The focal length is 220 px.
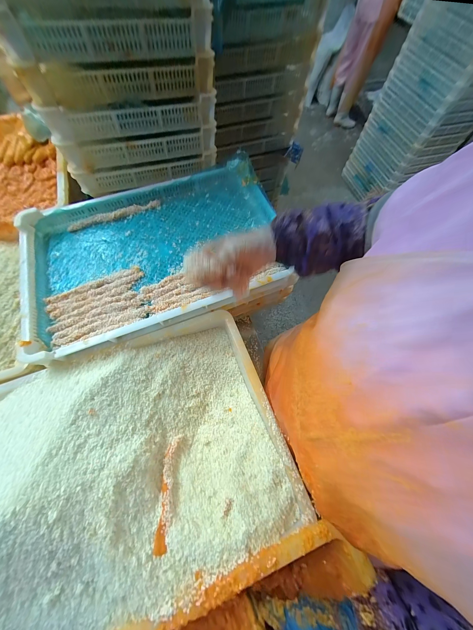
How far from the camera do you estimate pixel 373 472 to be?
19.7cm

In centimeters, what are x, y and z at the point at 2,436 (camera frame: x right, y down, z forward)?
(-38.5, 20.0, 35.8)

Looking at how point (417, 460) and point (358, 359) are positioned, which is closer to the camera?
point (417, 460)

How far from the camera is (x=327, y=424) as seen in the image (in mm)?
241

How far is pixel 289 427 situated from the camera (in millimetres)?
320

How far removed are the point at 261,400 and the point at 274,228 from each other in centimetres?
31.1

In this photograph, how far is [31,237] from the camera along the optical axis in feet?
1.845

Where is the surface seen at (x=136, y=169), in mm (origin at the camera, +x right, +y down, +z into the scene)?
(-292, -425, 633)

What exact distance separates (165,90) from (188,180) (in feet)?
0.631

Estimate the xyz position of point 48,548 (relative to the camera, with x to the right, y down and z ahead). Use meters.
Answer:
(-0.242, 0.302, 0.281)

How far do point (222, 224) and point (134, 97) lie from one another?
13.72 inches

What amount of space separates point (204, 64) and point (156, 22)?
11.5 cm

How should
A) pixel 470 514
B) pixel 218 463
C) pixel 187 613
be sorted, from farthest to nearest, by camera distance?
pixel 218 463
pixel 187 613
pixel 470 514

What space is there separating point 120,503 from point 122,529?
0.103 feet

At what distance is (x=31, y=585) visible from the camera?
0.919 feet

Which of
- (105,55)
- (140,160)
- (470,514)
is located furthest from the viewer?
(140,160)

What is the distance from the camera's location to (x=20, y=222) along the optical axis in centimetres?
55.1

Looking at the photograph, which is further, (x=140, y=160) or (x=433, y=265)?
(x=140, y=160)

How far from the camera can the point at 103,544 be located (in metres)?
0.300

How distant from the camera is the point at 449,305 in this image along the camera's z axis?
0.541 ft

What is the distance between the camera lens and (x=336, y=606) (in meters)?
0.285

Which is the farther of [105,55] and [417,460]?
[105,55]

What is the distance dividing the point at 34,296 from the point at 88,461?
1.235 ft
